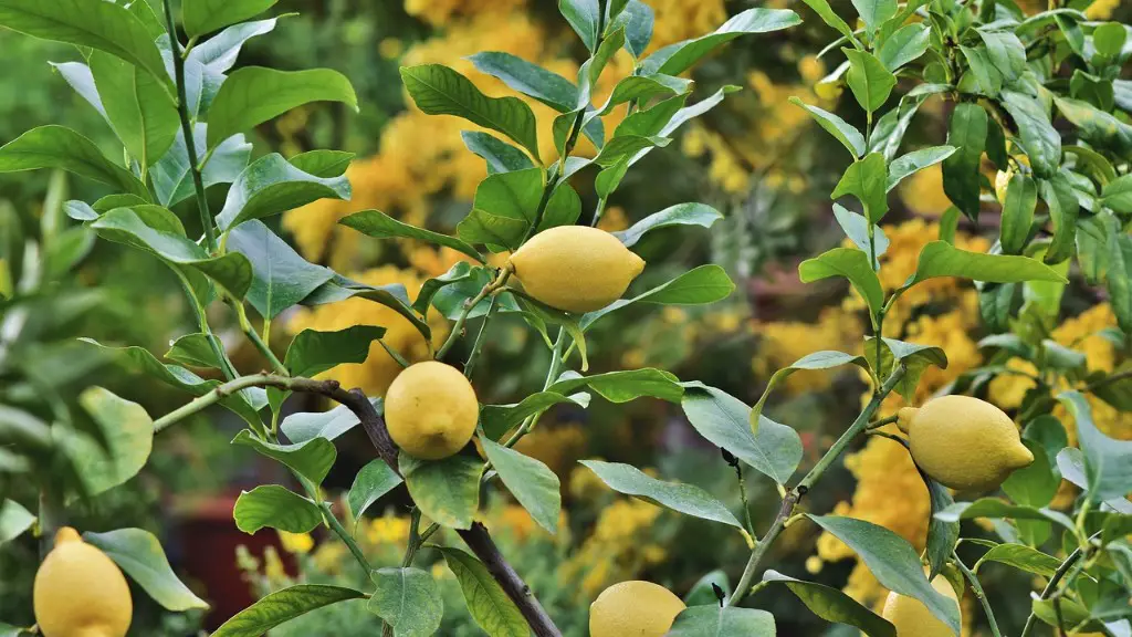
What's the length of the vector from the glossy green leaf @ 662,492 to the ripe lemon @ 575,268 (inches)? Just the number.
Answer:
7.2
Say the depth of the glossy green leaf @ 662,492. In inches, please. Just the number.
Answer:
44.5
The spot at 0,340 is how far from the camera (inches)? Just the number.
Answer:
32.4
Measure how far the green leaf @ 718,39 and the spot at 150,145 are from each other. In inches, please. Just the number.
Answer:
14.5
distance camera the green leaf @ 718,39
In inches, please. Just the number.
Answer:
45.2
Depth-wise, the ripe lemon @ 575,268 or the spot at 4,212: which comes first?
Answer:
spot at 4,212
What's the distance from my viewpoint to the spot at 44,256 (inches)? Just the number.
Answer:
32.4
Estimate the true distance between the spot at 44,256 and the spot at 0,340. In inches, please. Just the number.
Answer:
1.8
